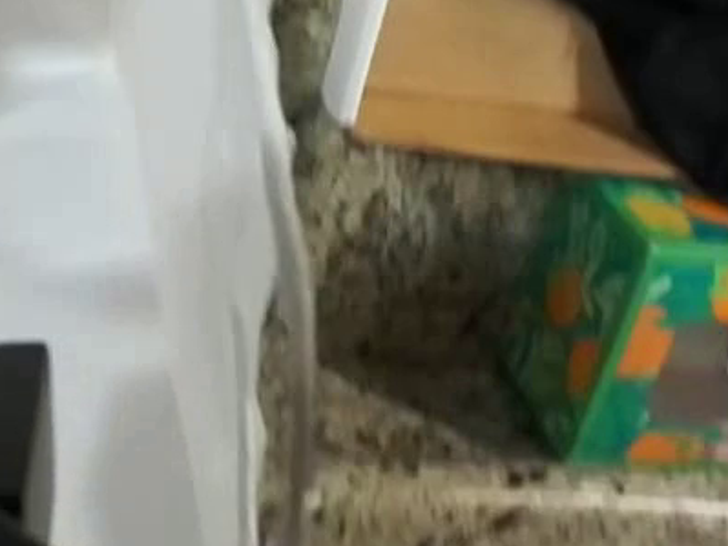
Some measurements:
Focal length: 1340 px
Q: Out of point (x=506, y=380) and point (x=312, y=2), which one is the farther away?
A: point (x=506, y=380)
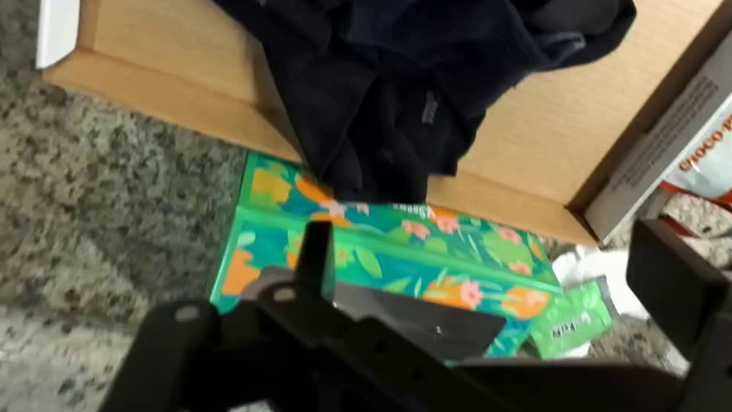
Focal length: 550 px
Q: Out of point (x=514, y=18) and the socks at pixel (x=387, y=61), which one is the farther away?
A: the socks at pixel (x=387, y=61)
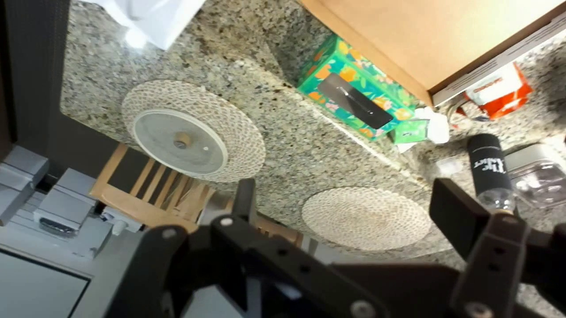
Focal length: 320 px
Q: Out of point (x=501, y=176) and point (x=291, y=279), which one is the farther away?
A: point (x=501, y=176)
